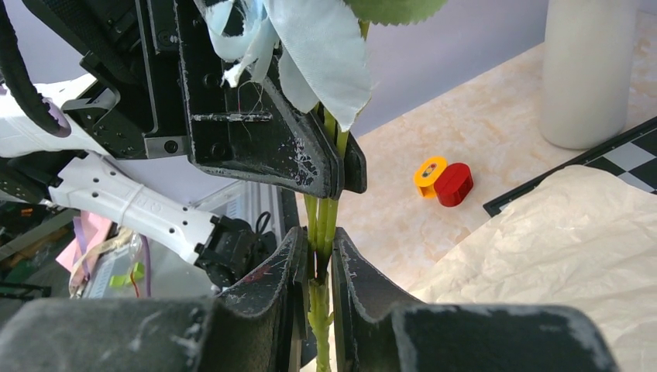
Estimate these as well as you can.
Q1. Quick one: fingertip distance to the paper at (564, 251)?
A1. 34.5 cm

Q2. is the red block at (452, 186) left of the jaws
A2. no

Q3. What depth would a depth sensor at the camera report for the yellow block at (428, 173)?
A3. 52.4 cm

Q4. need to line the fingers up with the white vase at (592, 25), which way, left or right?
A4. right

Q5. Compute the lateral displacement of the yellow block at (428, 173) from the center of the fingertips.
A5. right by 16.0 cm

